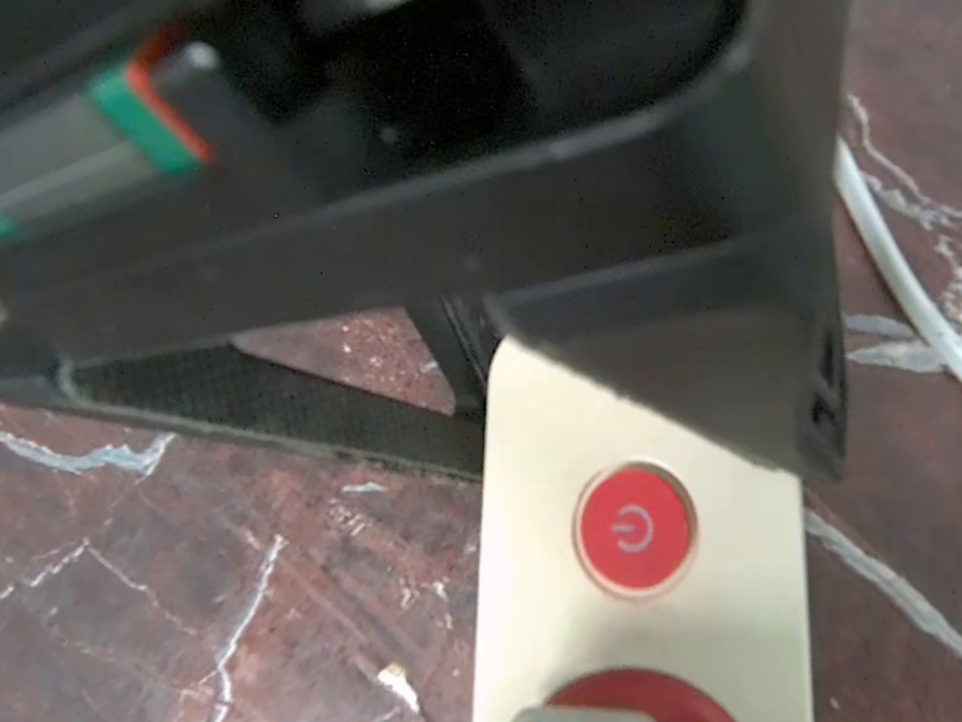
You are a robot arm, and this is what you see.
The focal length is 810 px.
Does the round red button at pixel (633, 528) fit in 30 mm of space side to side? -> yes
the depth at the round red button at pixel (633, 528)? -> about 11.4 cm
